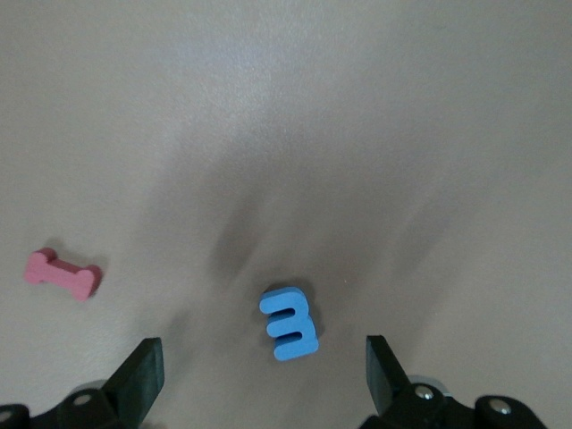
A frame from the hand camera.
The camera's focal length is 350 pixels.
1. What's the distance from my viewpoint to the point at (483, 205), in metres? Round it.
0.18 metres
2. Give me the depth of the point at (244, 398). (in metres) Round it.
0.20 metres
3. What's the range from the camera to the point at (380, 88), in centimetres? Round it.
17 centimetres
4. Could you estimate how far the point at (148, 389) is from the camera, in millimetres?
133 millimetres
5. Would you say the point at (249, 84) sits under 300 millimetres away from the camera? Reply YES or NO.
YES
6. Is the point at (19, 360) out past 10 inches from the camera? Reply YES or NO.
NO
